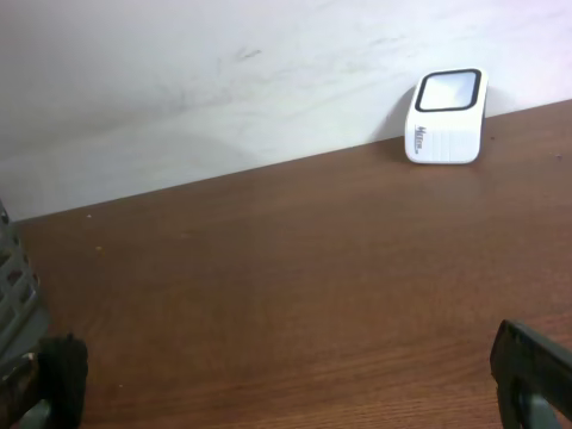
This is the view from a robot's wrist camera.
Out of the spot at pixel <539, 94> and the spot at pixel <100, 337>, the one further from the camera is the spot at pixel <539, 94>.
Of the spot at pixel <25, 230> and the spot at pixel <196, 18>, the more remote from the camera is the spot at pixel <25, 230>.
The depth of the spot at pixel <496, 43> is 54.6 centimeters.
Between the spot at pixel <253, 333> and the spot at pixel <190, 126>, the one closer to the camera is the spot at pixel <253, 333>.
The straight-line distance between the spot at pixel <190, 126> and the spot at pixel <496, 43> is 46.1 centimeters.
